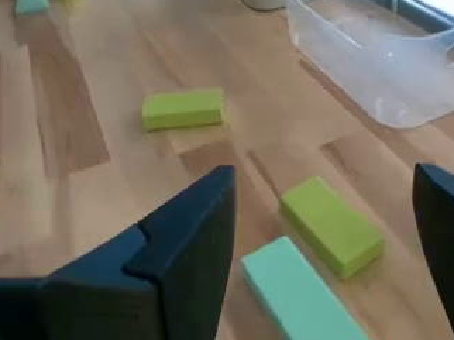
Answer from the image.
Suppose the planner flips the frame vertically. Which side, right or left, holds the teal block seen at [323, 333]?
right
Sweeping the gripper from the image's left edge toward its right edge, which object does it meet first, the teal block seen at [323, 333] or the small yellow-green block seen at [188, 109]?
the small yellow-green block
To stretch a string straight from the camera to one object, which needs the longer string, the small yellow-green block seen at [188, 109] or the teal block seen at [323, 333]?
the small yellow-green block
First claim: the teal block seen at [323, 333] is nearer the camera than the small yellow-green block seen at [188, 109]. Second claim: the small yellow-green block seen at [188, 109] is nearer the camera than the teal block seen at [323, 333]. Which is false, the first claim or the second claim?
the second claim
